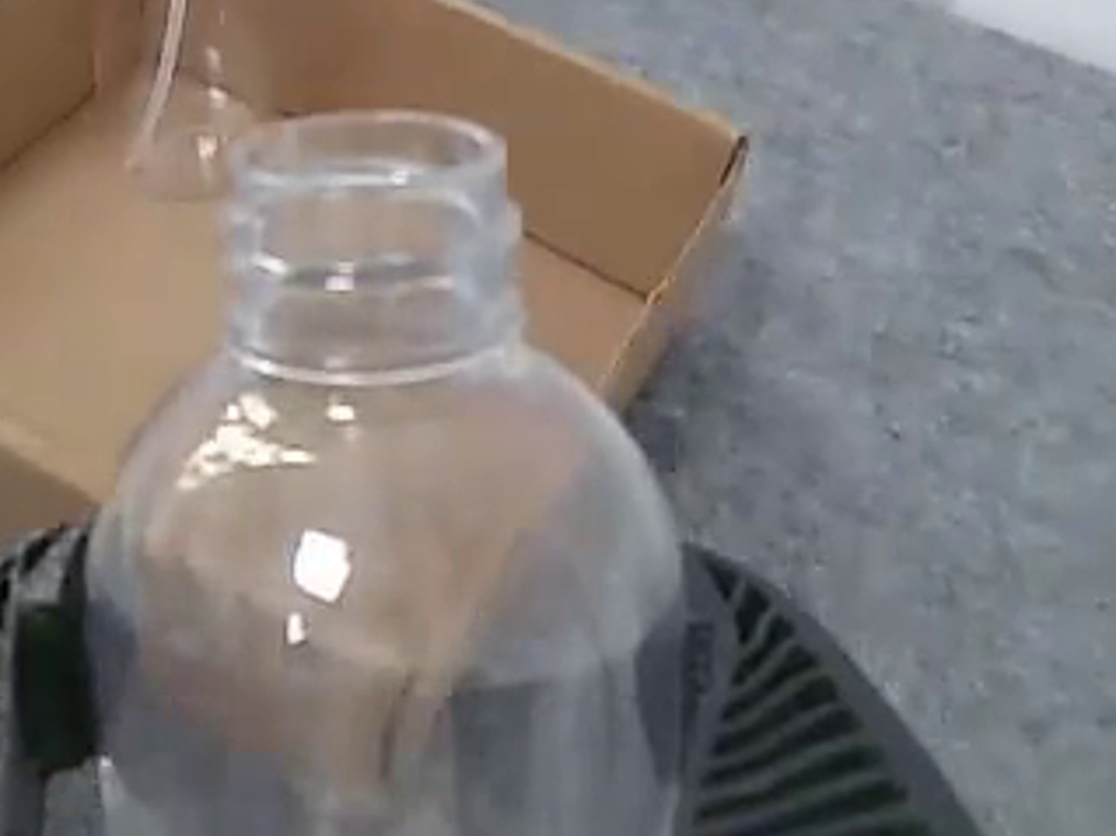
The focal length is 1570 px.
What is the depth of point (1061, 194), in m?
0.42
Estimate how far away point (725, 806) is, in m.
0.10
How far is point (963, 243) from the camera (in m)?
0.40
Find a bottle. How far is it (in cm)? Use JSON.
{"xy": [390, 554], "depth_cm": 10.5}
